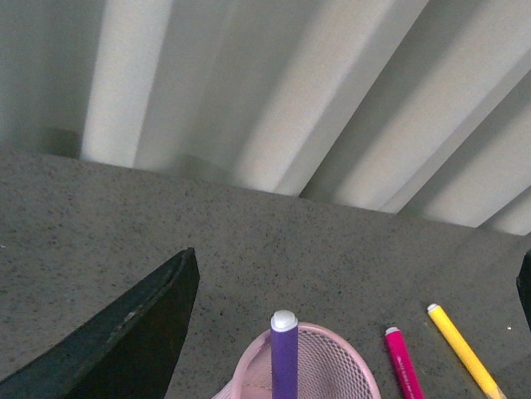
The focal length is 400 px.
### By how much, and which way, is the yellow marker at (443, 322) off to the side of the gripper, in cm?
That's 13.1 cm right.

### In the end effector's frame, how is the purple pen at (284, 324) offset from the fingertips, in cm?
Using the gripper's own axes, the move from the fingertips to the purple pen at (284, 324) is 2.7 cm left, 9.9 cm down and 6.6 cm forward.

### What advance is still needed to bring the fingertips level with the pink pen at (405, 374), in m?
Around 0.149 m forward.

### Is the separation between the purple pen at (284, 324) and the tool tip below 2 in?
no

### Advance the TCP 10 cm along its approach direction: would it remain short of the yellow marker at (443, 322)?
yes

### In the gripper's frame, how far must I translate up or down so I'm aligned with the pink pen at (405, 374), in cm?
The gripper's vertical error to the pink pen at (405, 374), expressed in its own frame, is 26.4 cm down.

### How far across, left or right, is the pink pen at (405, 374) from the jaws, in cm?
Roughly 7.2 cm right for the pink pen at (405, 374).

